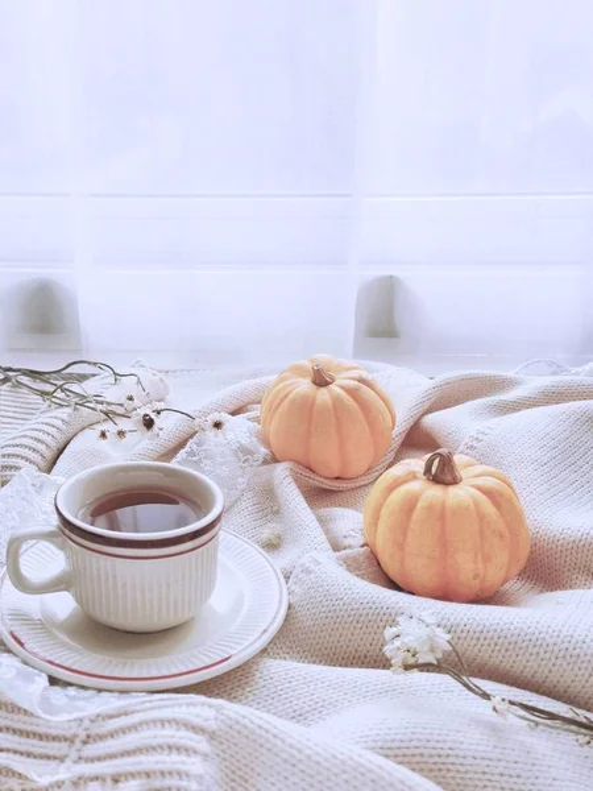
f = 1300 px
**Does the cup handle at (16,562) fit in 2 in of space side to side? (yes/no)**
Yes

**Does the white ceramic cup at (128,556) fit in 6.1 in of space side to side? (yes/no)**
Yes

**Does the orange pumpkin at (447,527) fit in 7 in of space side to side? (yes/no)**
Yes

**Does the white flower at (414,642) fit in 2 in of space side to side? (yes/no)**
Yes

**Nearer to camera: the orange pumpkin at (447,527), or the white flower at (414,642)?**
The white flower

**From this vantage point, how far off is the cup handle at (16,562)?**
64.3 cm

